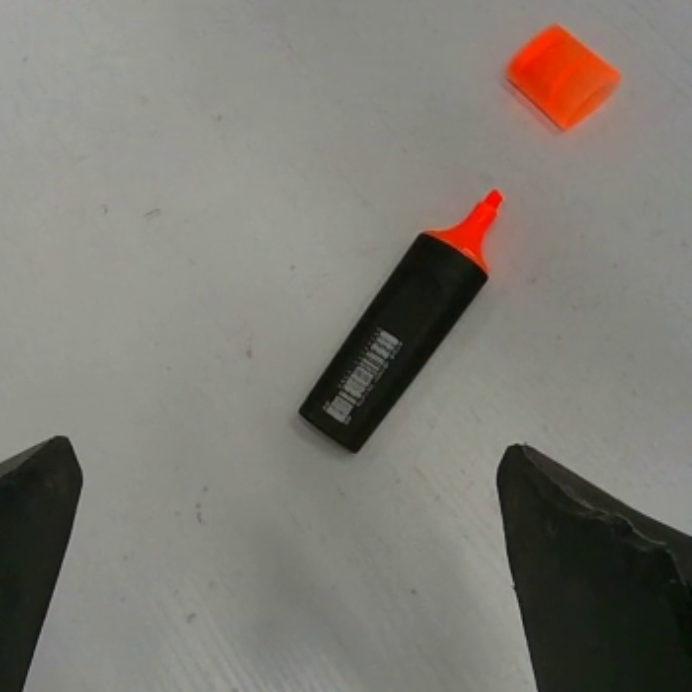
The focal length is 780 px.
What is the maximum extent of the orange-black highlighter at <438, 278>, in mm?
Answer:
End to end, the orange-black highlighter at <438, 278> spans about 100 millimetres.
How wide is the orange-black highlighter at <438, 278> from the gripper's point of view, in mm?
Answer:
The breadth of the orange-black highlighter at <438, 278> is about 26 millimetres.
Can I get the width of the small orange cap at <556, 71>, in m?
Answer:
The physical width of the small orange cap at <556, 71> comes out to 0.033 metres.
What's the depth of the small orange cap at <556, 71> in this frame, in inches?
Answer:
Relative to the camera, the small orange cap at <556, 71> sits at a depth of 10.5 inches.
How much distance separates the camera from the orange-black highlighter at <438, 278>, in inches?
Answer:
Seen from the camera, the orange-black highlighter at <438, 278> lies at a depth of 9.8 inches.
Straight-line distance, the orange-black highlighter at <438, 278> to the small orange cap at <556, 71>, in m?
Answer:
The segment joining the orange-black highlighter at <438, 278> and the small orange cap at <556, 71> has a length of 0.089 metres.
